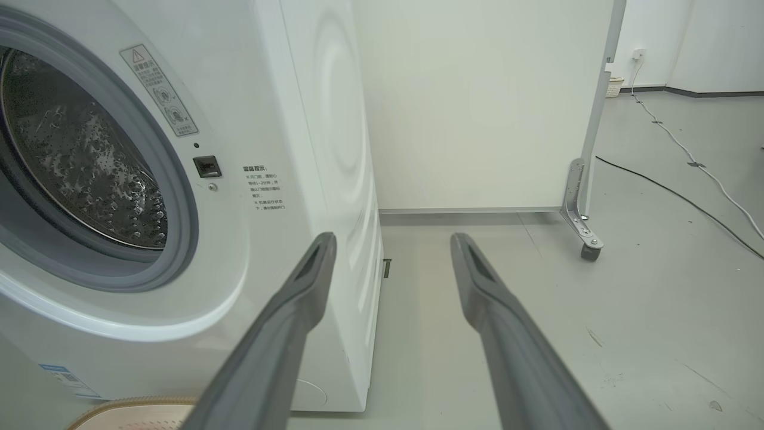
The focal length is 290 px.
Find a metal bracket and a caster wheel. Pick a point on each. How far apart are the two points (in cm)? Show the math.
Metal bracket: at (571, 215), depth ≈ 90.1 cm
Caster wheel: at (590, 252), depth ≈ 79.9 cm
Gap in the image plane ≈ 10.3 cm
Depth gap = 90.1 - 79.9 = 10.2 cm
Total distance = sqrt(gap in the image plane^2 + depth gap^2) = sqrt(10.3^2 + 10.2^2) = 14.5 cm
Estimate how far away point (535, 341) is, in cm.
6.5
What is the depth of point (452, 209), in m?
0.970
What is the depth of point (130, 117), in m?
0.258
